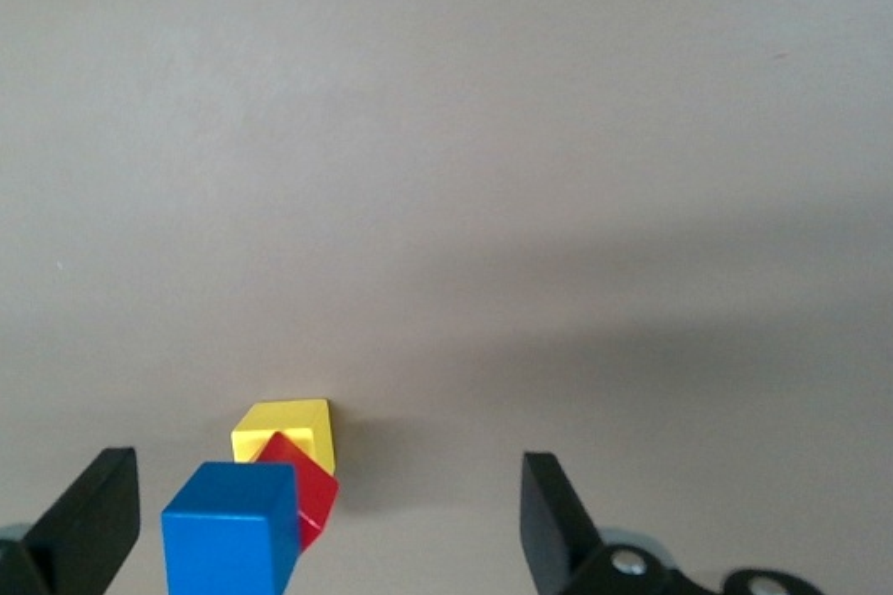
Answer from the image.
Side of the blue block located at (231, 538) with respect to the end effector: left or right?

left

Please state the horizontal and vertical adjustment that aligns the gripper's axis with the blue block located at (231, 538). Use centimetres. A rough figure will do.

left 5; down 9

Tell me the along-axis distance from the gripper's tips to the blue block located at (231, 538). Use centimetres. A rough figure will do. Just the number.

12

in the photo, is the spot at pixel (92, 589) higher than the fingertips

no

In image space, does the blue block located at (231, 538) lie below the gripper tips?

yes

